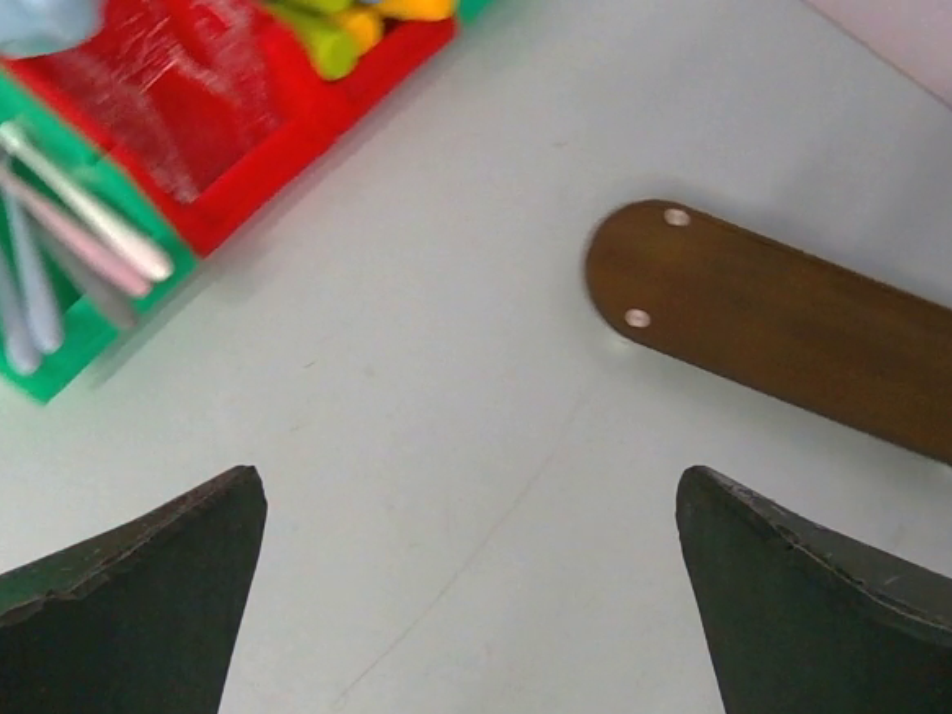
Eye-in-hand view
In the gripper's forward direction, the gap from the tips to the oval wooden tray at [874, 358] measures 0.21 m.
